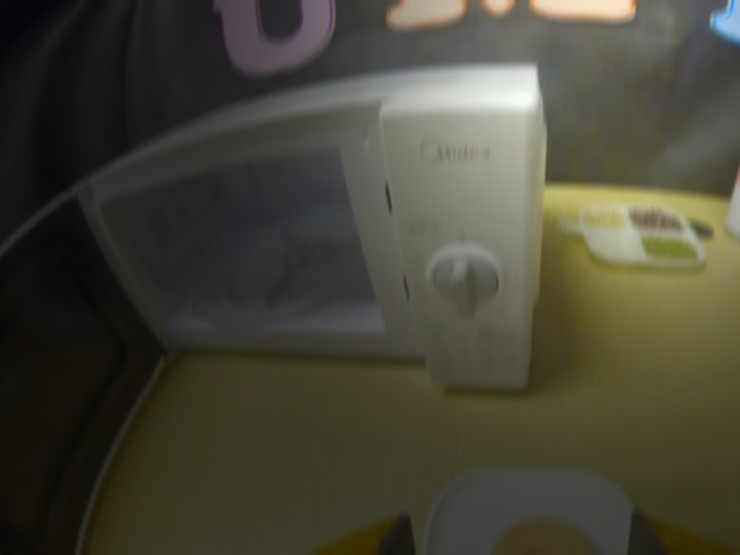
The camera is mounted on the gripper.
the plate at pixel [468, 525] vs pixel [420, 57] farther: pixel [420, 57]
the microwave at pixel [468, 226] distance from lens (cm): 22.8
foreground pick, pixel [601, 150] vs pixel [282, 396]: pixel [282, 396]
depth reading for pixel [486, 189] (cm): 21.0
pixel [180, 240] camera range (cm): 49.2
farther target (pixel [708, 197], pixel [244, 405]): pixel [708, 197]
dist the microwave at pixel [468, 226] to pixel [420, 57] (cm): 50.7
